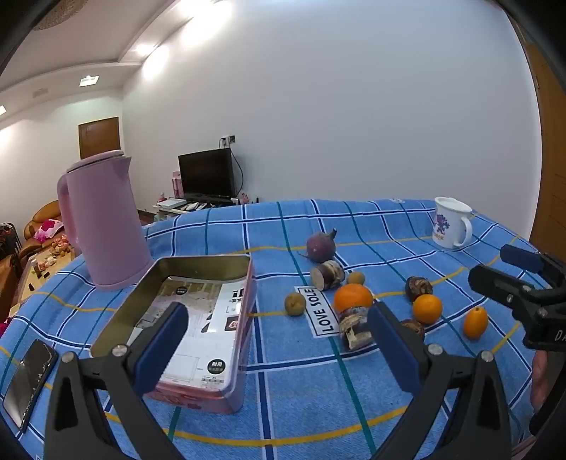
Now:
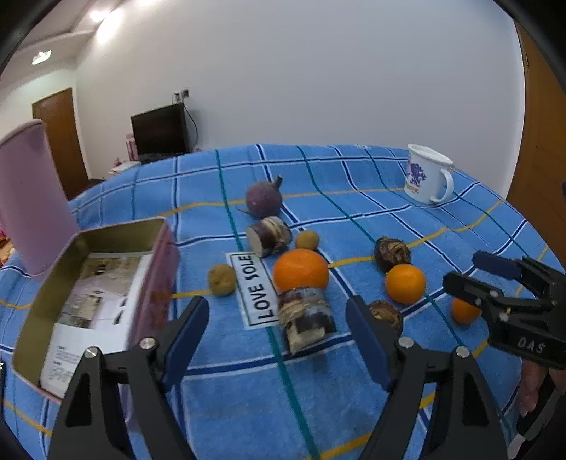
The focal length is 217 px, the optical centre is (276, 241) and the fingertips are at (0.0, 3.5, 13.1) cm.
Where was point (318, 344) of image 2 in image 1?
[365, 348]
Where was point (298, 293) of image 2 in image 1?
[354, 309]
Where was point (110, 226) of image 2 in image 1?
[191, 256]
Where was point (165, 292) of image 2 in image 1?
[250, 311]
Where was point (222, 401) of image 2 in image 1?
[297, 384]
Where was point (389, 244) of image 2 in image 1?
[416, 281]
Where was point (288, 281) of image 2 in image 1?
[346, 304]
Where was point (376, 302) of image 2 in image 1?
[405, 320]
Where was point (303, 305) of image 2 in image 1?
[358, 317]
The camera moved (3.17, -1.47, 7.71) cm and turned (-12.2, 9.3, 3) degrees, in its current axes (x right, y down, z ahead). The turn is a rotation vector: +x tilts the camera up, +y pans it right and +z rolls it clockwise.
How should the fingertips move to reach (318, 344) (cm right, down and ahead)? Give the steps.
In image 1: (365, 348)
Lens distortion: too large to triangulate
Depth ≈ 14.7 cm
Right of the camera ≈ 3.1 cm
Down from the camera ≈ 7.7 cm
From the fingertips = (right, down, depth) - fingertips = (3.1, 7.7, 14.7) - (0.0, 3.5, 13.1) = (3.1, 4.2, 1.6) cm
If I closed now, would that point be between the fingertips? no
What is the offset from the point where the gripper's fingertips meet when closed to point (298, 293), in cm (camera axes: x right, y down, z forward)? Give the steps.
In image 1: (354, 309)
Lens distortion: too large to triangulate
Depth ≈ 14.4 cm
Right of the camera = (x - centre x) × depth / focal length = (298 - 276) × 14.4 / 217 = 1.5 cm
Down from the camera = (y - centre y) × depth / focal length = (293 - 241) × 14.4 / 217 = 3.5 cm
From the fingertips = (right, down, depth) - fingertips = (1.5, 3.5, 14.4) - (0.0, 3.5, 13.1) = (1.5, 0.0, 1.3) cm
If I closed now, would that point be between the fingertips? maybe
